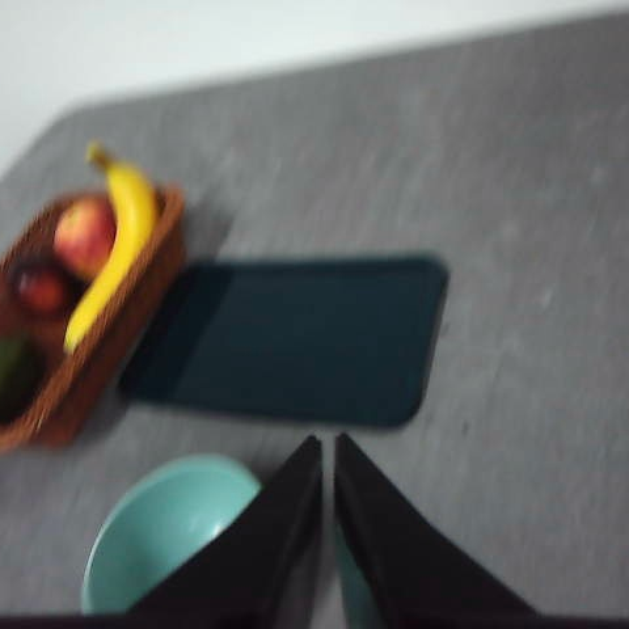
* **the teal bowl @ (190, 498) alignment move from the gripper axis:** 3.5 inches left, then 7.1 inches down
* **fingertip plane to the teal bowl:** 8.4 inches
